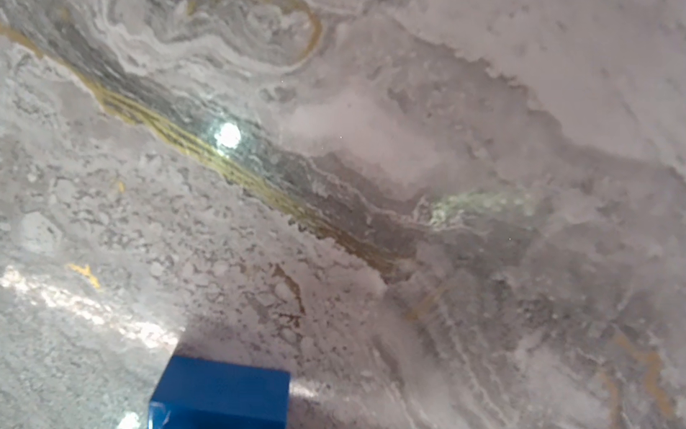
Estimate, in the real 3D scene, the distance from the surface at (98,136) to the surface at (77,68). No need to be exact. Approximately 14 millimeters
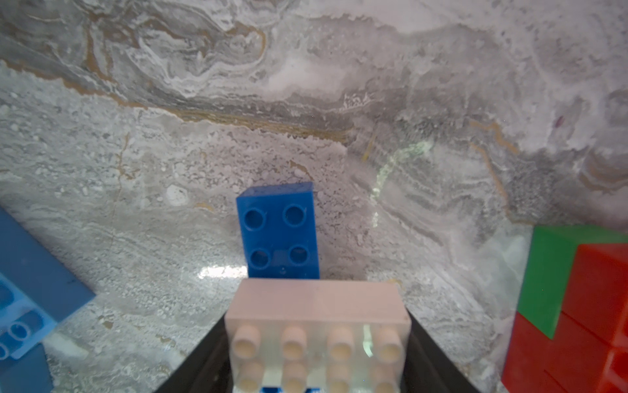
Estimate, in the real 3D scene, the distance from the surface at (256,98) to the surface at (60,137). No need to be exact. Approximately 94 millimeters
